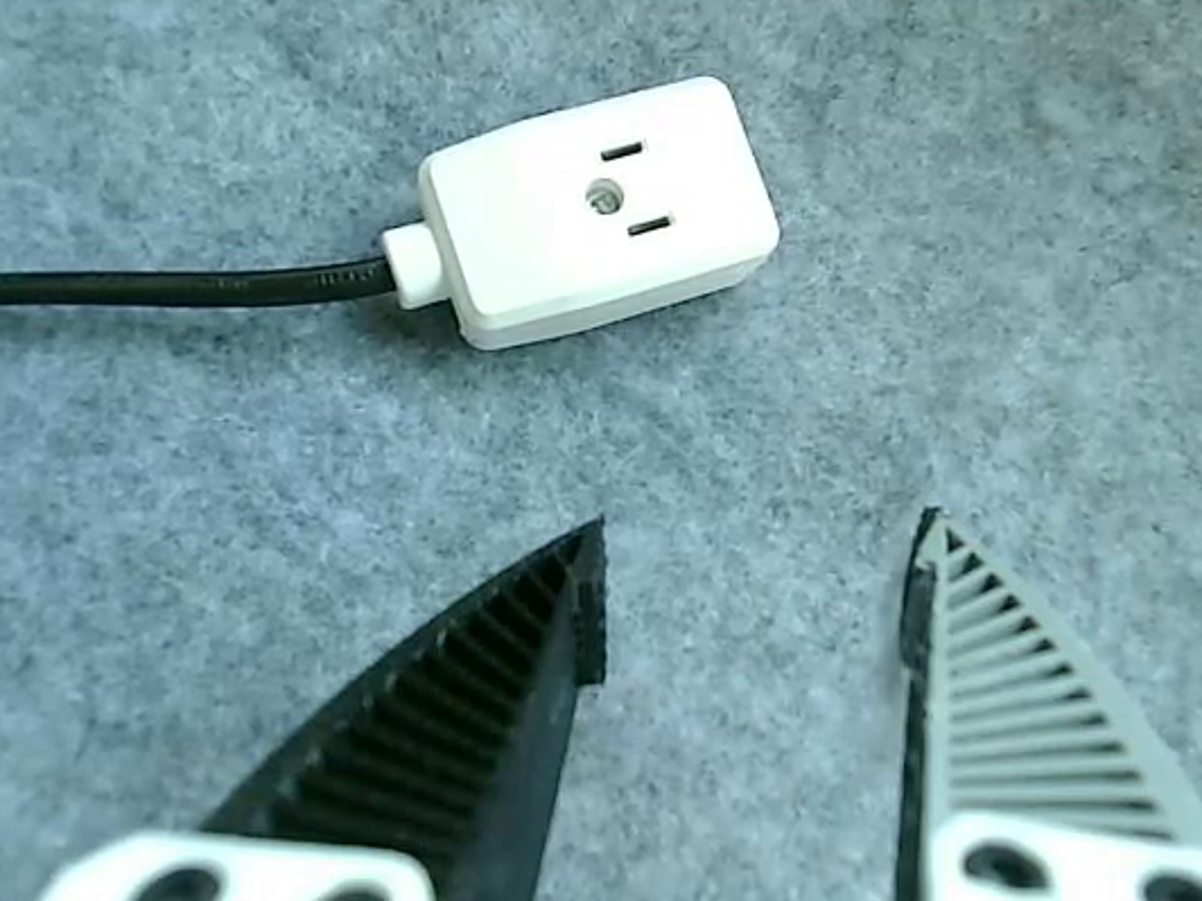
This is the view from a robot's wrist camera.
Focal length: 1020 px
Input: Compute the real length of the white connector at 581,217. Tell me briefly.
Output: I make the white connector at 581,217 about 5.7 cm.
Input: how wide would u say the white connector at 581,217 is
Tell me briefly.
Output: I'd put it at 3.2 cm.
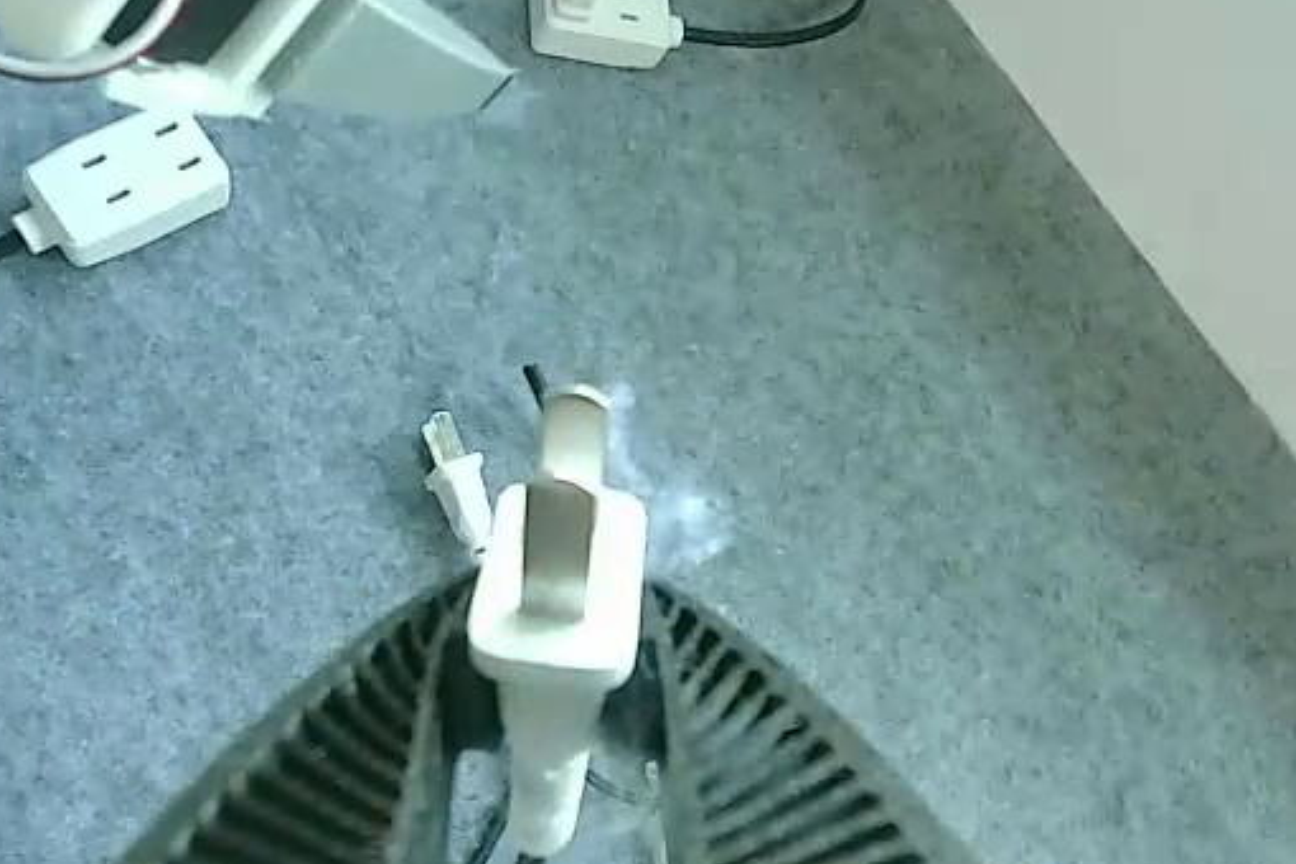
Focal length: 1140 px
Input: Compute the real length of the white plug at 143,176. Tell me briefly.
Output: I make the white plug at 143,176 about 5.7 cm.
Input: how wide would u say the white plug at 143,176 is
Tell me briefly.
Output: I'd put it at 3.4 cm.
